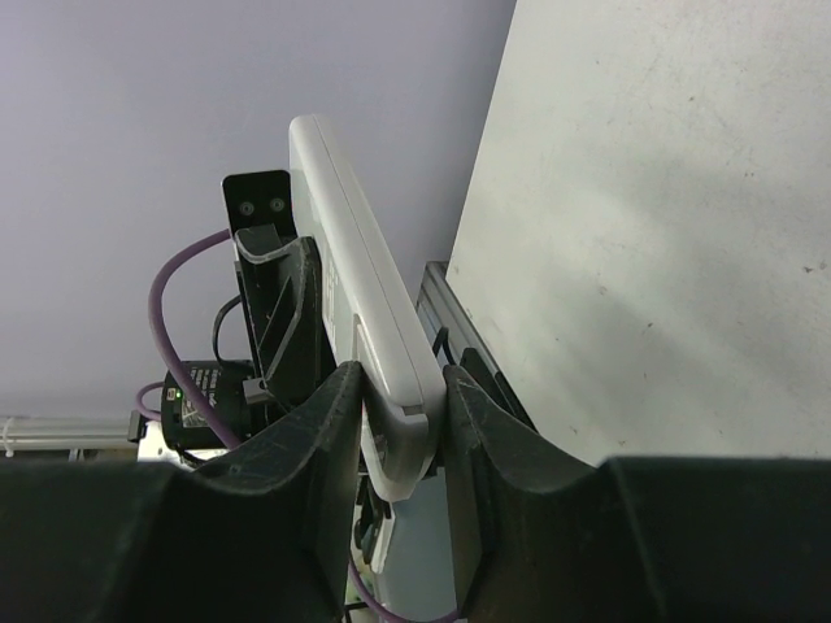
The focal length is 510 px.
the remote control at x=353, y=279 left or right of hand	Left.
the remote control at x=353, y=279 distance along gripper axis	15 mm.
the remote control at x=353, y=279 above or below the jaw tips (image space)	Above.
